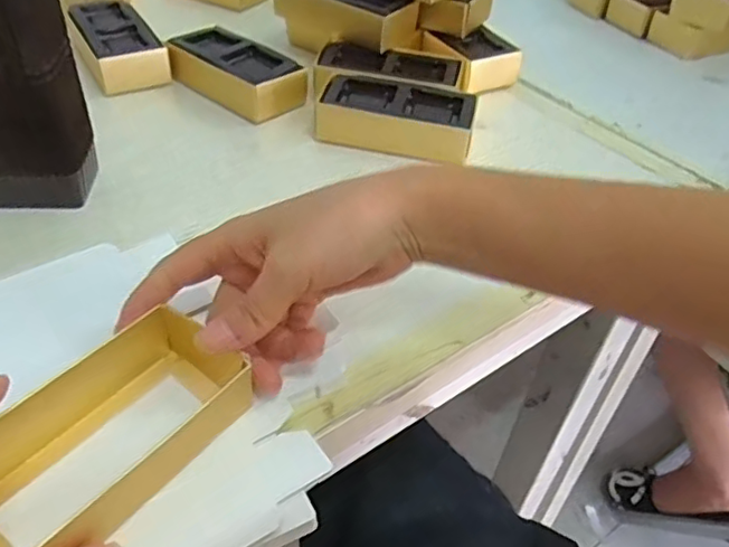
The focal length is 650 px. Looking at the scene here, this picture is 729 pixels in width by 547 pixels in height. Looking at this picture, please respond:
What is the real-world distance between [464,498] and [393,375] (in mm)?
206

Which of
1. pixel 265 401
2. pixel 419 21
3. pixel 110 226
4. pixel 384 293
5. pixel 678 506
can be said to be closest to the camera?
pixel 265 401

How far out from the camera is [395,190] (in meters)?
0.272

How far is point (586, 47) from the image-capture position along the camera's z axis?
705 mm

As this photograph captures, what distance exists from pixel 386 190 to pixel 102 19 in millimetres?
409

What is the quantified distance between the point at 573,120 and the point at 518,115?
0.149 feet

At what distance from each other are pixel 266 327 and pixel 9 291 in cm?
15.2

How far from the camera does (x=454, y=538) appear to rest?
1.437 ft

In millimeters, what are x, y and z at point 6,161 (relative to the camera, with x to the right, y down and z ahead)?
(-211, -66, 382)

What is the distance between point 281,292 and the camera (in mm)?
268

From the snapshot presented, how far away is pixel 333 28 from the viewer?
0.550 m

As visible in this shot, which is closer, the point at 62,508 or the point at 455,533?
the point at 62,508

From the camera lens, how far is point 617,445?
108.4cm

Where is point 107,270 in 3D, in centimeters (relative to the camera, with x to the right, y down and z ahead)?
(-13.6, -0.2, 34.5)

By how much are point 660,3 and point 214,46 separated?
44.4 centimetres

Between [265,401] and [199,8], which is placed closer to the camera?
[265,401]

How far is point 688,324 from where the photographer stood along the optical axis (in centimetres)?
25.9

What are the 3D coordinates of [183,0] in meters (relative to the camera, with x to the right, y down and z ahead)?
(-0.187, -0.282, 0.671)

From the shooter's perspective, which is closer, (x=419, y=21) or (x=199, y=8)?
(x=419, y=21)

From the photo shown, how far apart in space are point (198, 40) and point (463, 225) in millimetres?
376

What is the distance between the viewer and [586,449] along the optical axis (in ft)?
2.332

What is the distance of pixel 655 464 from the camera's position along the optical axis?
3.483 feet

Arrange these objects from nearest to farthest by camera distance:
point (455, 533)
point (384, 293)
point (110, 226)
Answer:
point (384, 293)
point (110, 226)
point (455, 533)
